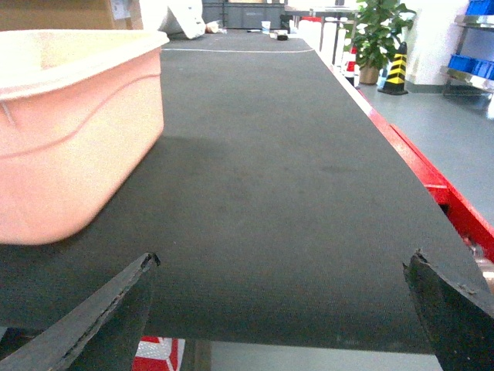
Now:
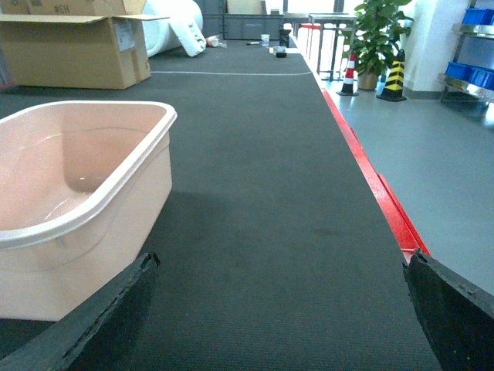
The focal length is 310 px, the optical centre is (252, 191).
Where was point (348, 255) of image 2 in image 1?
[363, 189]
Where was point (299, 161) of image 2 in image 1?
[303, 114]
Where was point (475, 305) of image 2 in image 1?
on the gripper
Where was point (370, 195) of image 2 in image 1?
[383, 141]
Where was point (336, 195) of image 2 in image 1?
[346, 141]
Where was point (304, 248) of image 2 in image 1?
[312, 183]
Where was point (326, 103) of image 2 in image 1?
[331, 71]
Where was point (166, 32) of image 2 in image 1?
[165, 16]
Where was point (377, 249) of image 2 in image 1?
[396, 184]
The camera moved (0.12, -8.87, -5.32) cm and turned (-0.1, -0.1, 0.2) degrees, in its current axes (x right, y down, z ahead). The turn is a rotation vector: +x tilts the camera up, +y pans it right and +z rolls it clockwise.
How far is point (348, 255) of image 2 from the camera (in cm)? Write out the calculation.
Same point in image 1: (363, 189)
Lens distortion: small
Corrected for the turn = (363, 189) rotated by (0.1, 0.1, -0.2) degrees = (364, 188)
Disparity in y = 188 − 255 = -67 px
Pixels from centre = 188 − 191 = -3 px
Depth = (focal length × move down − pixels from centre × move ahead) / disparity = (310 × (-8.87) − (-3) × (-5.32)) / (-67) = (-2749.7 − 15.96) / (-67) = -2765.66 / (-67) = 41.3 cm
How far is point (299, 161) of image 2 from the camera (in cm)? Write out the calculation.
Same point in image 1: (303, 114)
Lens distortion: small
Corrected for the turn = (303, 114) rotated by (0.1, 0.1, -0.2) degrees = (303, 113)
Disparity in y = 113 − 161 = -48 px
Pixels from centre = 113 − 191 = -78 px
Depth = (focal length × move down − pixels from centre × move ahead) / disparity = (310 × (-8.87) − (-78) × (-5.32)) / (-48) = (-2749.7 − 414.96) / (-48) = -3164.66 / (-48) = 65.9 cm
